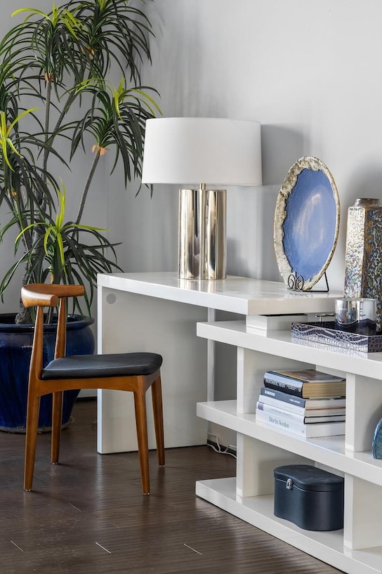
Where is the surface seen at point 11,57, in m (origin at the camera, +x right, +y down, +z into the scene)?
(-0.85, -1.08, 4.10)

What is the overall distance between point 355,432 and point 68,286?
156 centimetres

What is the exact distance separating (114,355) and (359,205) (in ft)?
3.70

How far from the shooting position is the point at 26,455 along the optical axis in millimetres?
3123

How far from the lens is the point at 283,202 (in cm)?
314

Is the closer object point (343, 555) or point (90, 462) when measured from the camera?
point (343, 555)

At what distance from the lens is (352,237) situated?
267cm

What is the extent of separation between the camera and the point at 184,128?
328 cm

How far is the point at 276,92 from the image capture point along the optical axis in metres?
3.39

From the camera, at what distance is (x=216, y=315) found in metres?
3.86

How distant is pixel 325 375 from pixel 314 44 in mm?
1242

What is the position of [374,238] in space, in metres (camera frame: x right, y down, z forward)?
(0.56, -0.15, 2.63)

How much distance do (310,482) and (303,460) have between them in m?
0.51

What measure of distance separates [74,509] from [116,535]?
0.95ft

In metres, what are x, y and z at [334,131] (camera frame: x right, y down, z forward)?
(0.50, -0.54, 3.04)

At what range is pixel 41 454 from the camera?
364 cm

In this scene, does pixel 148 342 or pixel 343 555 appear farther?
pixel 148 342

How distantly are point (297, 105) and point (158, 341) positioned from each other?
1.16 meters

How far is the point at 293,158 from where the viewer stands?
3.31m

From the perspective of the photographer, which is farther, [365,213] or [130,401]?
[130,401]

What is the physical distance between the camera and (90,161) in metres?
4.92

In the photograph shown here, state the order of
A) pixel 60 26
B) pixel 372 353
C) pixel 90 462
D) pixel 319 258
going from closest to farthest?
pixel 372 353 < pixel 319 258 < pixel 90 462 < pixel 60 26

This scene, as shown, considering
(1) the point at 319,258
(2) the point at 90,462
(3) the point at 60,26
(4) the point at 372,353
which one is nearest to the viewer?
(4) the point at 372,353
